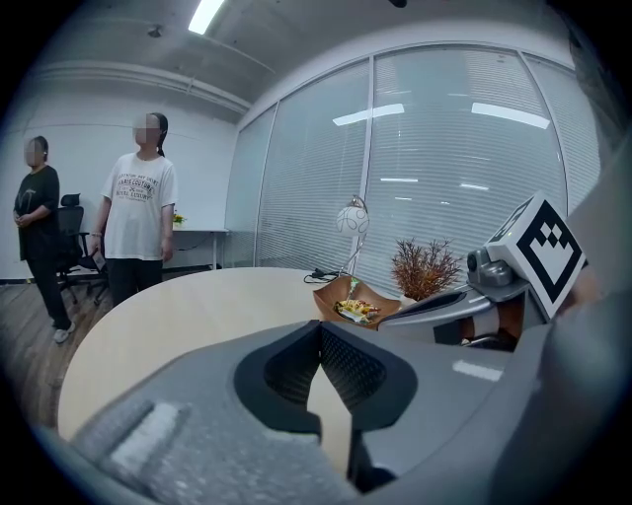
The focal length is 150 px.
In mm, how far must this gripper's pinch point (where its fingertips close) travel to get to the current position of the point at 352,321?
244

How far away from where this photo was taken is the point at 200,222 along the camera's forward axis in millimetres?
1928

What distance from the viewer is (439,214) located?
564mm

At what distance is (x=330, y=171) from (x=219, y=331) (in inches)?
39.97

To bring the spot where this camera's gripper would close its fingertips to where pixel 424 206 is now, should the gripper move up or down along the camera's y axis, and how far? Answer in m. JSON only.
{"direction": "up", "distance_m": 0.258}

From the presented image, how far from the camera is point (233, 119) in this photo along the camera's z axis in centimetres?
192.8

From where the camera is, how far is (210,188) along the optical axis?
6.355 feet

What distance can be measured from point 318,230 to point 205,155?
2.333 metres

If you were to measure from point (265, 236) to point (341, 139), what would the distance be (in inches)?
41.50

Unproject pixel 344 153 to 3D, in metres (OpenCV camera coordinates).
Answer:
(0.174, -0.624, 0.861)

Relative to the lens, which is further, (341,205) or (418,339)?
(341,205)

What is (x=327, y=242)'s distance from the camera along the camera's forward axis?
966 millimetres

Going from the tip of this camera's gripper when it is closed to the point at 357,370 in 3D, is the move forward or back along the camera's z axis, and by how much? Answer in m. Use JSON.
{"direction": "back", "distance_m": 0.043}

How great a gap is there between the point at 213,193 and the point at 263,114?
136.1 cm

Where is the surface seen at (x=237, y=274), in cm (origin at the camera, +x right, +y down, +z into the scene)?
(-36.0, 11.3, 62.4)

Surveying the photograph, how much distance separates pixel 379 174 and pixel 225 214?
2249 mm

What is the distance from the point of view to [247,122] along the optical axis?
5.705 feet

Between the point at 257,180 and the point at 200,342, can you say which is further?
the point at 257,180

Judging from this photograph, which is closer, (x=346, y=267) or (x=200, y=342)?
(x=200, y=342)

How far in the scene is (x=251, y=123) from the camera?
1.682 metres

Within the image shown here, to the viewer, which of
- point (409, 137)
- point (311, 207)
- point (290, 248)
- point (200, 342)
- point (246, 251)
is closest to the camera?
point (200, 342)

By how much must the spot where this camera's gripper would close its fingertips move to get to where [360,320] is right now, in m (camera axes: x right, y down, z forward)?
(0.094, 0.111, 0.212)

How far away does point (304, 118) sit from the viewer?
3.478 feet

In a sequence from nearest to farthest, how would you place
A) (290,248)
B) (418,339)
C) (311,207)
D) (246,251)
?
1. (418,339)
2. (311,207)
3. (290,248)
4. (246,251)

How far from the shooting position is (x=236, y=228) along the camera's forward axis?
6.012 feet

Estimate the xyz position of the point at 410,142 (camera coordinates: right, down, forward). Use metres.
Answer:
(0.489, -0.565, 0.611)

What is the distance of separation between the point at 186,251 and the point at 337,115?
8.231 ft
